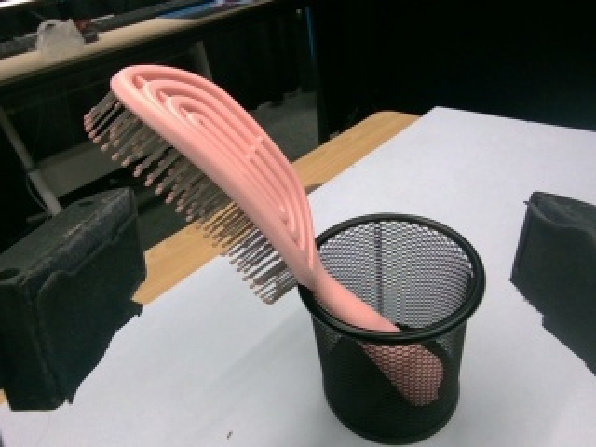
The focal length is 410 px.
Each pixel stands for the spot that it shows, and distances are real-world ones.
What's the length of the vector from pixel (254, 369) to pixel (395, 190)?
They're about 24.4 cm apart.
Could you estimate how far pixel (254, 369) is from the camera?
Roughly 28.0 cm.
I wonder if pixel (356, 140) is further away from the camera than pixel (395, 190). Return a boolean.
True
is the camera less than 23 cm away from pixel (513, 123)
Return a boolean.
False
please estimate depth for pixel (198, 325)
Maybe 32.0 cm.
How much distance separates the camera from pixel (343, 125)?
Its depth is about 158.0 cm.
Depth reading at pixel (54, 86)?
Approximately 89.1 cm.
